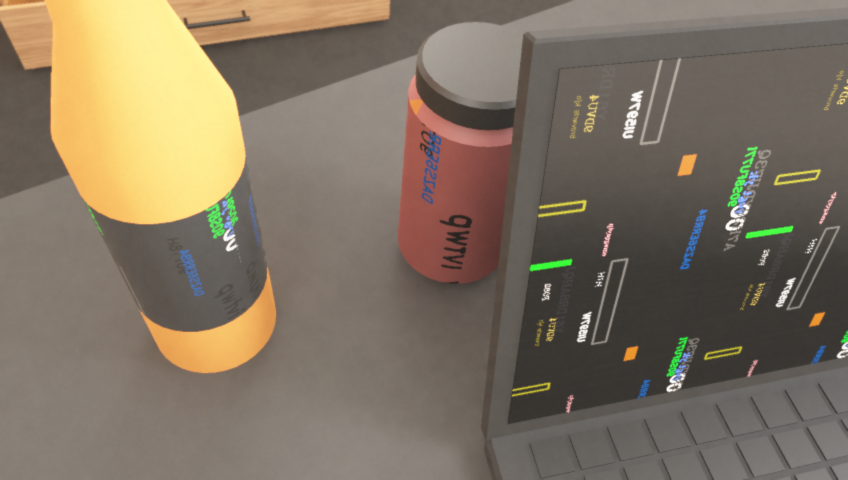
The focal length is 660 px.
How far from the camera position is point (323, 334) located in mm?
333

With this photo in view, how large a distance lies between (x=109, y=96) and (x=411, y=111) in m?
0.126

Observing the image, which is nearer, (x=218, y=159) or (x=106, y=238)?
(x=218, y=159)

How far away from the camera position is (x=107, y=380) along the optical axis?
31.0cm

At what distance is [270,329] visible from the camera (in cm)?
32.7

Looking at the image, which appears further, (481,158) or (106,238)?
(481,158)

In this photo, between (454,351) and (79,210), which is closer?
(454,351)

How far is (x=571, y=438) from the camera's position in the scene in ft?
0.973

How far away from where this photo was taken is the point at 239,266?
268 millimetres

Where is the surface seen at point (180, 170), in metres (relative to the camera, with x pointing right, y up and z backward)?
(-0.078, 0.022, -0.211)

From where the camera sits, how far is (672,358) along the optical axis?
29.0 cm

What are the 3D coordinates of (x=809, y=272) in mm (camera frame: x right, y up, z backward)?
(163, -14, -276)

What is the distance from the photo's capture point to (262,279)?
29.5 centimetres

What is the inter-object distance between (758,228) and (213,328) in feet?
0.745

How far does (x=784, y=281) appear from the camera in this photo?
27.6 centimetres

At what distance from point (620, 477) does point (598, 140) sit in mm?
160

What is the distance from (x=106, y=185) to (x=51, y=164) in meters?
1.251
